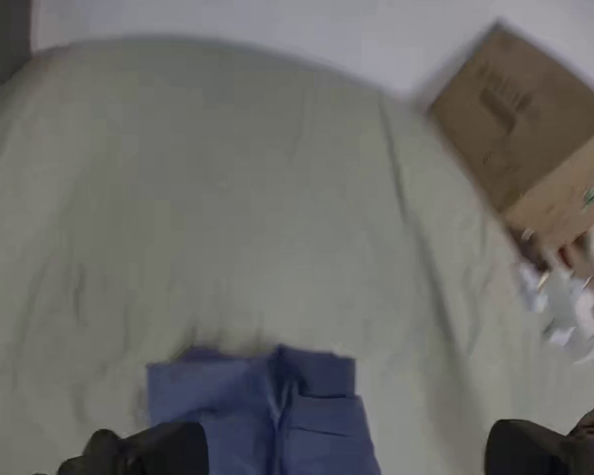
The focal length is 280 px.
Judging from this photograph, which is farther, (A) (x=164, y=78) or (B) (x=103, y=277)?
(A) (x=164, y=78)

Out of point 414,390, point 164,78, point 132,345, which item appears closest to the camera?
point 132,345

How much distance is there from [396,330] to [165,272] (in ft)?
0.926

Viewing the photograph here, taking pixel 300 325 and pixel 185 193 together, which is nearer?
pixel 300 325

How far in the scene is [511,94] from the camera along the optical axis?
2.235ft

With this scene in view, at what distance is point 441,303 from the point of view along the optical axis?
389 mm

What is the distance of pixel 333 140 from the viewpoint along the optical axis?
563mm

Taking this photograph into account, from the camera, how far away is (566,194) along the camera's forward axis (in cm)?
55.7

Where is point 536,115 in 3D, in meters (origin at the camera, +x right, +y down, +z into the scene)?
(0.663, -0.410, 0.590)

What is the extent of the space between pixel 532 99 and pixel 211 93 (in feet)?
2.850

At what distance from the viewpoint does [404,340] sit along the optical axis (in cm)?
32.5

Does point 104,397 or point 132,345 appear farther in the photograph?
point 132,345

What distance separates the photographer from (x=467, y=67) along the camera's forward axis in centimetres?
85.8

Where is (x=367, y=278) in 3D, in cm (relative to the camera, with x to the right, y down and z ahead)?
(9.4, 5.4, 36.7)

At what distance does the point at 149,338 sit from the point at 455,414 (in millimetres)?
376

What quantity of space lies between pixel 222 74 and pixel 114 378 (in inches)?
25.82

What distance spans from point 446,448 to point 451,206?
527mm

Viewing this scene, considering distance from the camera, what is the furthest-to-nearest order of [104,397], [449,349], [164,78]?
1. [164,78]
2. [449,349]
3. [104,397]

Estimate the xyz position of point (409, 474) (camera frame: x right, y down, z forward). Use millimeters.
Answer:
(115, 255, 214)

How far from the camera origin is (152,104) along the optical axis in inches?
18.19

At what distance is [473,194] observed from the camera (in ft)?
2.381

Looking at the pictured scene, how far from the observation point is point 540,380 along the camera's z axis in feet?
1.223

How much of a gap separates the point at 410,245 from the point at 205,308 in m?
0.331
